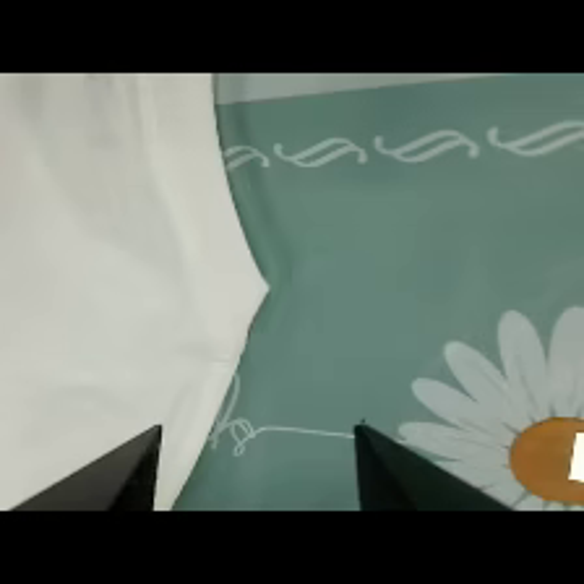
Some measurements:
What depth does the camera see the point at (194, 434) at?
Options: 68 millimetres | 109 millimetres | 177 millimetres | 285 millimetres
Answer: 285 millimetres
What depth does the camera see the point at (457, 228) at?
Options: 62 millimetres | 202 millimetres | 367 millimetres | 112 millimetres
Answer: 202 millimetres
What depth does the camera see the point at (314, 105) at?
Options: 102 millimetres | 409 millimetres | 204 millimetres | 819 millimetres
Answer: 204 millimetres
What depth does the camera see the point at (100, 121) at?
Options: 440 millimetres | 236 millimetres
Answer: 236 millimetres
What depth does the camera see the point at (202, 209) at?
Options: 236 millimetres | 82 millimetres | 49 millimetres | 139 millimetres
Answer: 236 millimetres
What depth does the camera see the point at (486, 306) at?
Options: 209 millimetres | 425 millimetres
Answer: 209 millimetres
